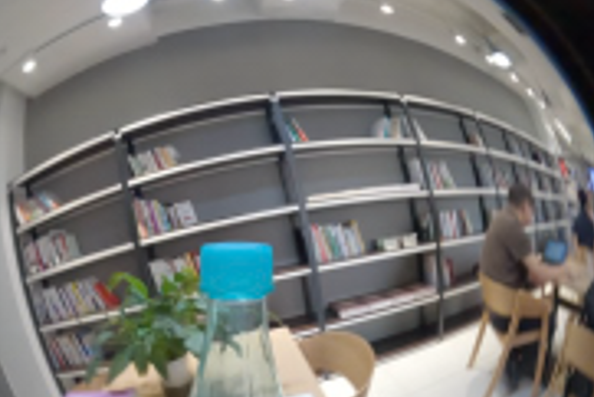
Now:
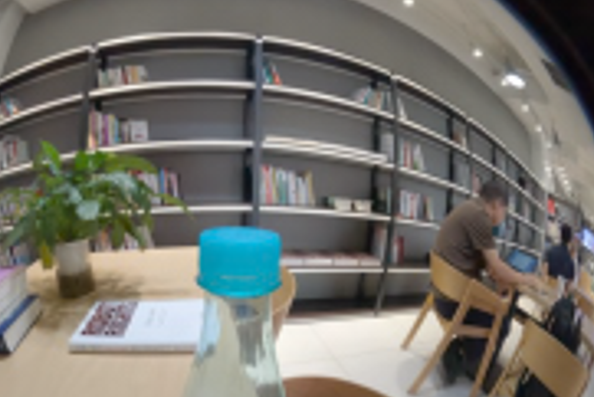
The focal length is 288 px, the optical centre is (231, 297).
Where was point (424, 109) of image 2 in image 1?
[438, 121]
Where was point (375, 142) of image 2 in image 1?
[405, 172]
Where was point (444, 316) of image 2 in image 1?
[500, 330]
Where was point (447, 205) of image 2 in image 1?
[482, 211]
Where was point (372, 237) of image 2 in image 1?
[423, 267]
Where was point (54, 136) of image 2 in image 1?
[101, 227]
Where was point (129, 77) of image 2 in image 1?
[162, 160]
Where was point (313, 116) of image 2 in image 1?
[343, 162]
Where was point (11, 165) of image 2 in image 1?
[64, 261]
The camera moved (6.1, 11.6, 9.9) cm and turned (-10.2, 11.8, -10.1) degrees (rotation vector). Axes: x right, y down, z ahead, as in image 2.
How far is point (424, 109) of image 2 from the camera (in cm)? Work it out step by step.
Match in image 1: (438, 121)
Lens distortion: too large to triangulate
Depth ≈ 176.9 cm
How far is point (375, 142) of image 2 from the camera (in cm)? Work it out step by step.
Match in image 1: (405, 172)
Lens distortion: too large to triangulate
Depth ≈ 185.5 cm
